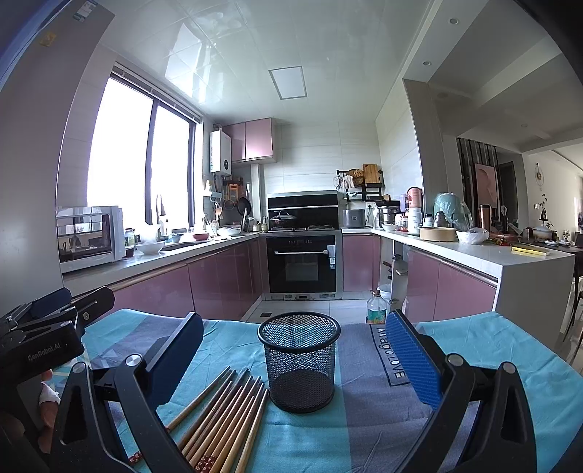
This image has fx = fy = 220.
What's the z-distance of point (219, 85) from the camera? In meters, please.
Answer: 1.658 meters
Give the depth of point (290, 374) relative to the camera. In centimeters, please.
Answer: 20.4 centimeters
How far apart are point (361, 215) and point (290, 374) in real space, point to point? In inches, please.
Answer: 95.6 inches
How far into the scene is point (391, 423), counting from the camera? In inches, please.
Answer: 6.7 inches
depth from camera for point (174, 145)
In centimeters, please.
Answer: 195.4 centimeters
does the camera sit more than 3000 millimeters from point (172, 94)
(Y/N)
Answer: N
